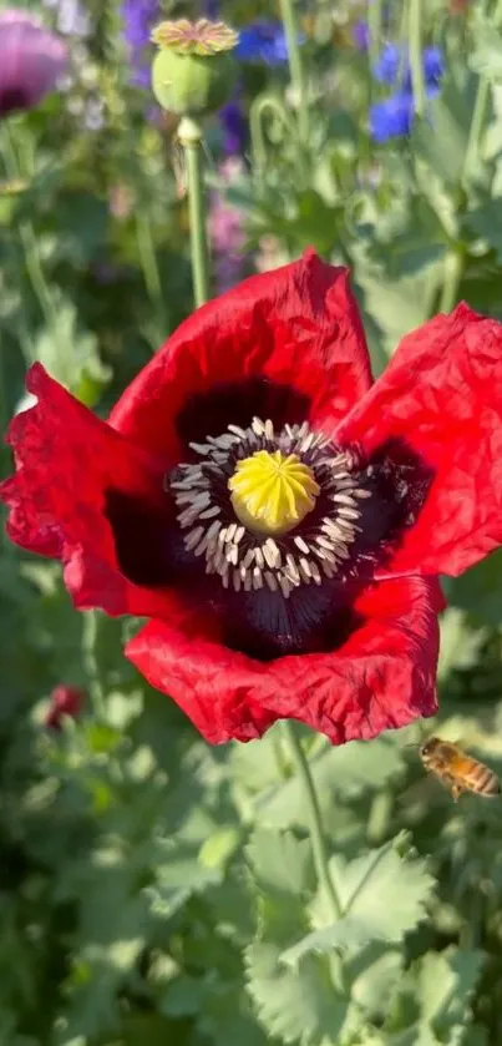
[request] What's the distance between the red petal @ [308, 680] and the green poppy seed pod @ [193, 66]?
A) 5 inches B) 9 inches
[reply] A) 5 inches
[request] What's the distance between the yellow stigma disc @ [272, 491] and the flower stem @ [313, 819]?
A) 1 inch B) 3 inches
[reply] B) 3 inches
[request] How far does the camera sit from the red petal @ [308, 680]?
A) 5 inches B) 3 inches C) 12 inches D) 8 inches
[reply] C) 12 inches
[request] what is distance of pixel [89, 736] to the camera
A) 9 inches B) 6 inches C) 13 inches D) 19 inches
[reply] D) 19 inches
